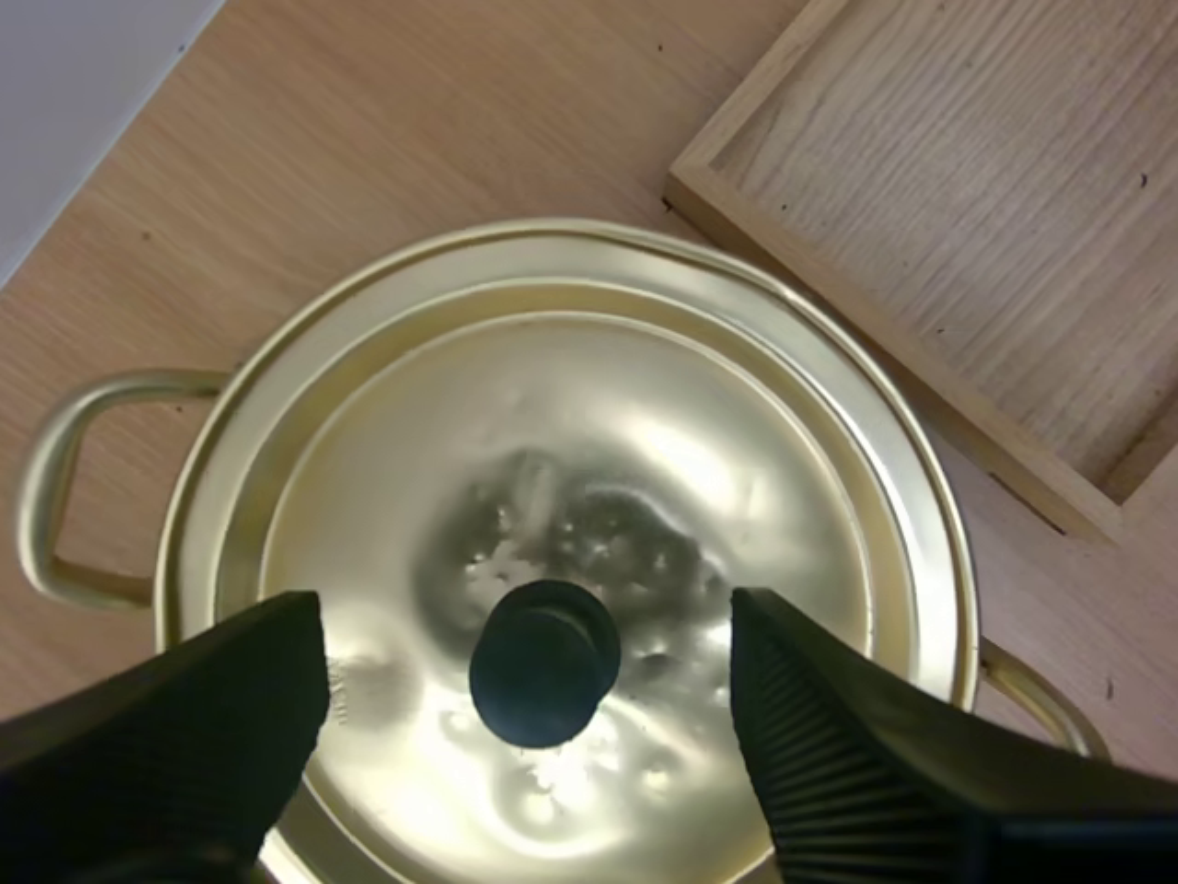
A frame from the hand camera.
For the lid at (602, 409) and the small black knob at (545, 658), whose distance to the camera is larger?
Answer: the lid
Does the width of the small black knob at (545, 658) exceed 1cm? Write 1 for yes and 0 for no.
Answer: 1
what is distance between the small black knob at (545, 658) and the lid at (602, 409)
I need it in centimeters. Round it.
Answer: around 5cm
